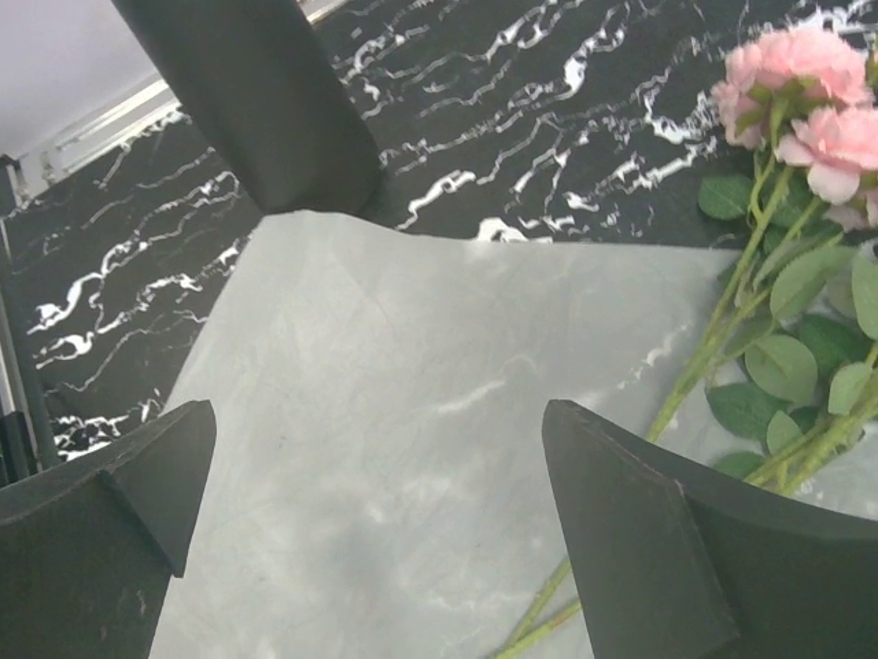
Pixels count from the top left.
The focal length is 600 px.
### How far forward must the end effector still travel before its fingertips come level with the peach rose at [855, 144]? Give it in cm.
18.8 cm

### What lateral correction lines the TCP up with the black vase at [232, 48]? Give it in cm.
left: 6.9 cm

### Sideways distance, fingertips to the leaf at [778, 357]? Give it in cm.
right: 21.9 cm

### The peach rose at [855, 144] left of the gripper?
no

### What forward advance puts the fingertips level with the leaf at [778, 357]? Give it in cm.
11.4 cm

### Robot self-check: advance 10 cm in gripper direction; still short of the black vase at [232, 48]?
yes

